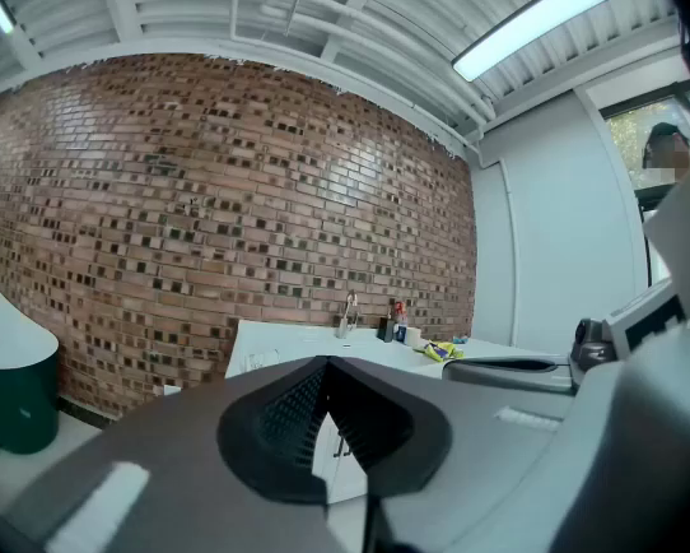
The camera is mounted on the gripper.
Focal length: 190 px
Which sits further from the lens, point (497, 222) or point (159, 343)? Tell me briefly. Farther: point (497, 222)
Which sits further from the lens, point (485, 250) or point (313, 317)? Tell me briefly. Farther: point (485, 250)
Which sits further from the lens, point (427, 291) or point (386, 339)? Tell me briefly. Farther: point (427, 291)
